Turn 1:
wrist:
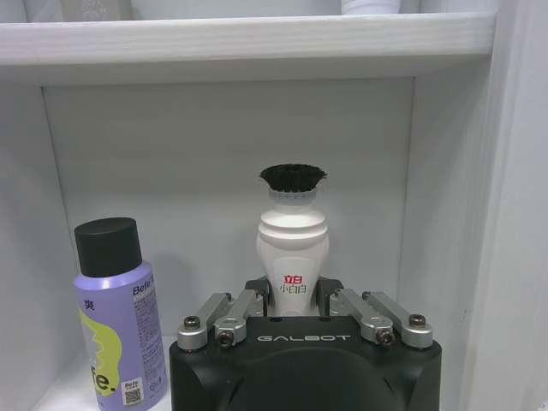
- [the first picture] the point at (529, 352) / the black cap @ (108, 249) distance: 0.23 m
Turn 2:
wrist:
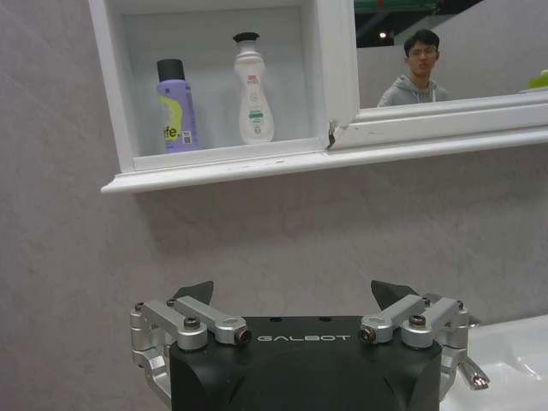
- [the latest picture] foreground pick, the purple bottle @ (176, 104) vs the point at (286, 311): the purple bottle @ (176, 104)
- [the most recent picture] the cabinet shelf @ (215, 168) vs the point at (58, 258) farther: the point at (58, 258)
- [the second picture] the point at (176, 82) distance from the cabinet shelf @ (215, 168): 0.12 m
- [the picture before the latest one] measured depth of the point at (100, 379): 0.20 m
